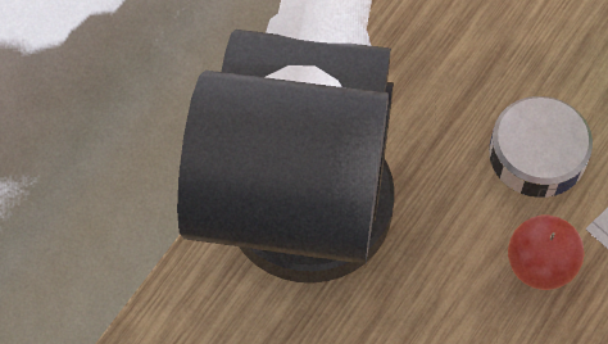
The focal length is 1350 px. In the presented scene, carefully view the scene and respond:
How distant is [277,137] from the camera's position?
815 mm

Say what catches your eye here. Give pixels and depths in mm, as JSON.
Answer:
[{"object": "can", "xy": [540, 146], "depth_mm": 1155}]

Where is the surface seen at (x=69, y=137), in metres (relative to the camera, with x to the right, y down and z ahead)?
(-0.202, -0.029, 1.159)

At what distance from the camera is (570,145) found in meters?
1.16

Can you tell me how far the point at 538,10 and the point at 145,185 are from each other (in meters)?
0.43

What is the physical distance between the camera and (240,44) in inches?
39.13

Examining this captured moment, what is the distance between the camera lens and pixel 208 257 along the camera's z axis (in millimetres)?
1150

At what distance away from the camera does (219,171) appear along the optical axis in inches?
32.09

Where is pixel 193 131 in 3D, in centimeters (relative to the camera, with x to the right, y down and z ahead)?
(-6.7, -2.4, 81.7)

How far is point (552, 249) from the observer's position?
1091 millimetres

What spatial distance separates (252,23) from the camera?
4.601ft

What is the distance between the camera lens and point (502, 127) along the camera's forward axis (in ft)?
3.82

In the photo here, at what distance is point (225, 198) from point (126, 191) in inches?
21.10
